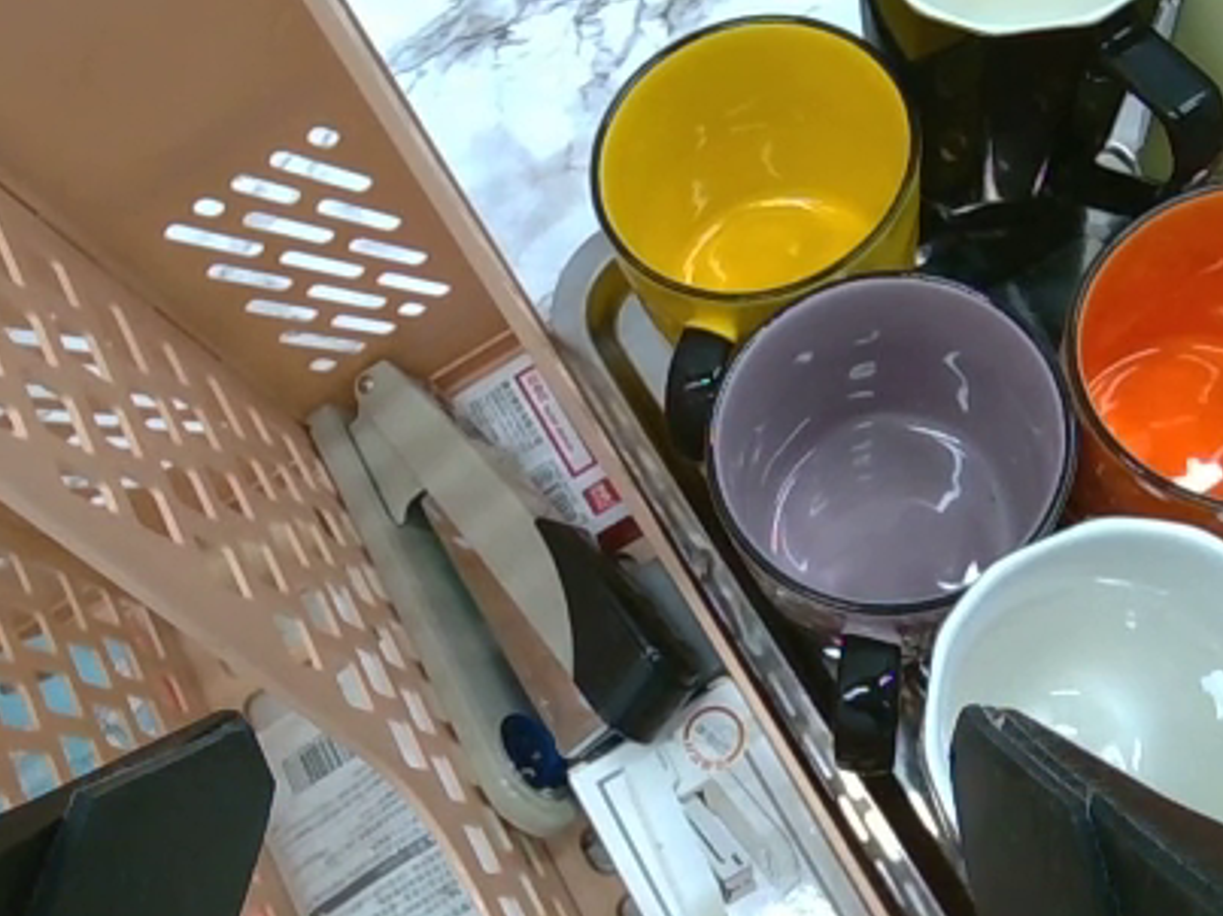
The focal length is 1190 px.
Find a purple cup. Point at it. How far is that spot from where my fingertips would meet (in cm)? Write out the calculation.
Where the fingertips would meet: pixel (606, 737), depth ≈ 14.9 cm
Purple cup: pixel (890, 435), depth ≈ 36.4 cm
Ahead = object depth - fingertip depth = 36.4 - 14.9 = 21.5 cm
Right of the fingertips ≈ 7.6 cm
Down from the fingertips ≈ -6.6 cm
Distance = √(ahead² + right² + down²) = √(21.5² + 7.6² + (-6.6)²) = 23.7 cm
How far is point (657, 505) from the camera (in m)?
0.390
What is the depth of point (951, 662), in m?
0.252
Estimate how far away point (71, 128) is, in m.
0.248
